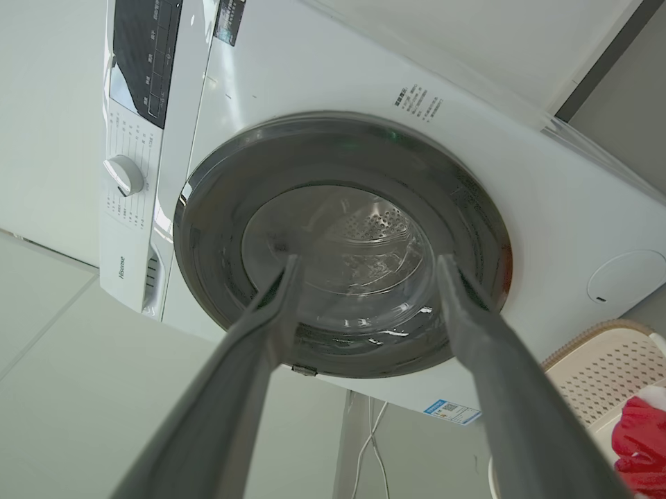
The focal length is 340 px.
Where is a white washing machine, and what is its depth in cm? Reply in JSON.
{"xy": [304, 147], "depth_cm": 38.3}
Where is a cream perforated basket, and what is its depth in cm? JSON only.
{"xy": [619, 359], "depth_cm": 47.6}
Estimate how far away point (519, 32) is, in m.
0.819
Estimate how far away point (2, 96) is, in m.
1.078
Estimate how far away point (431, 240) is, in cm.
47.0
